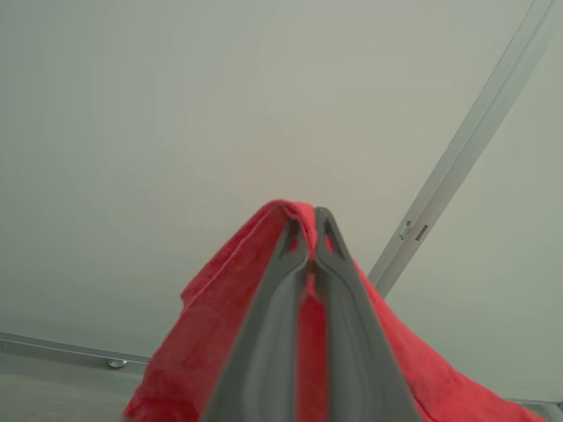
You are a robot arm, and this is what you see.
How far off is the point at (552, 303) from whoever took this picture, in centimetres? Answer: 60.9 centimetres
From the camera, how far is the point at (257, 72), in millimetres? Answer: 358 millimetres
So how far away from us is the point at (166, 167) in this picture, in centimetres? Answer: 40.0 centimetres
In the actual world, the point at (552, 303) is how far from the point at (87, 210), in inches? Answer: 37.4 inches
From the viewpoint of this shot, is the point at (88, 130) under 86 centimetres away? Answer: yes
